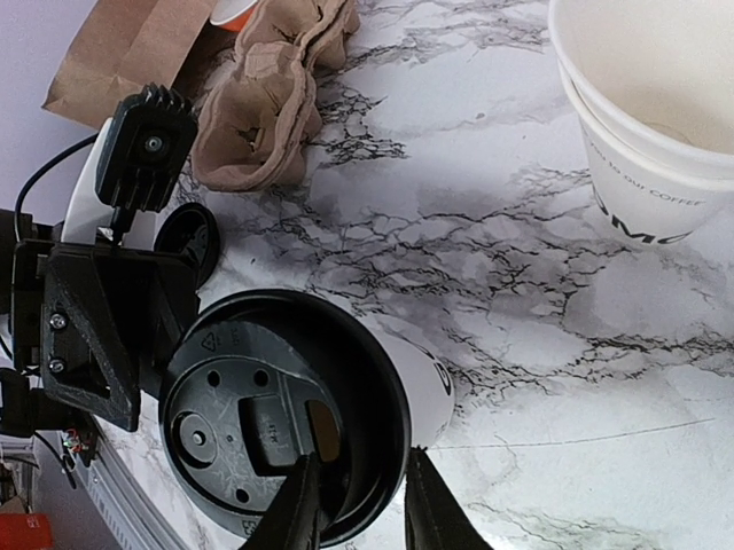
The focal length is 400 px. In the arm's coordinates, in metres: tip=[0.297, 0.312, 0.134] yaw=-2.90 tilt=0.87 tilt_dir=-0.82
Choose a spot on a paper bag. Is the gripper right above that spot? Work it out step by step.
Paper bag: pixel (131, 45)
Spot straight below the gripper: (361, 471)
Offset right in the image ~ -0.263 m
Offset up in the image ~ 0.336 m
Image right, in the arm's axes = (cos(yaw), sin(yaw)) = (cos(-2.90), sin(-2.90)) = (-0.971, -0.239)
Image up, in the arm's axes = (-sin(yaw), cos(yaw)) = (0.239, -0.971)
Move = offset right * image right + offset up * image up = -0.263 * (-0.971, -0.239) + 0.336 * (0.239, -0.971) = (0.336, -0.263) m
New position = tip + move = (0.297, 0.312) + (0.336, -0.263) = (0.633, 0.049) m
Distance to move = sqrt(0.336**2 + (-0.263)**2) = 0.427 m
Lined up (within 0.02 m)? 0.427 >= 0.02, so no
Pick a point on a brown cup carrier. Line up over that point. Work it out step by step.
Brown cup carrier: pixel (258, 119)
Spot straight below the gripper: (361, 471)
Offset right in the image ~ -0.149 m
Offset up in the image ~ 0.232 m
Image right, in the arm's axes = (cos(yaw), sin(yaw)) = (cos(-2.90), sin(-2.90)) = (-0.971, -0.239)
Image up, in the arm's axes = (-sin(yaw), cos(yaw)) = (0.239, -0.971)
Move = offset right * image right + offset up * image up = -0.149 * (-0.971, -0.239) + 0.232 * (0.239, -0.971) = (0.200, -0.190) m
New position = tip + move = (0.297, 0.312) + (0.200, -0.190) = (0.497, 0.122) m
Distance to move = sqrt(0.200**2 + (-0.190)**2) = 0.276 m
Lined up before moving (within 0.02 m)? 0.276 >= 0.02, so no
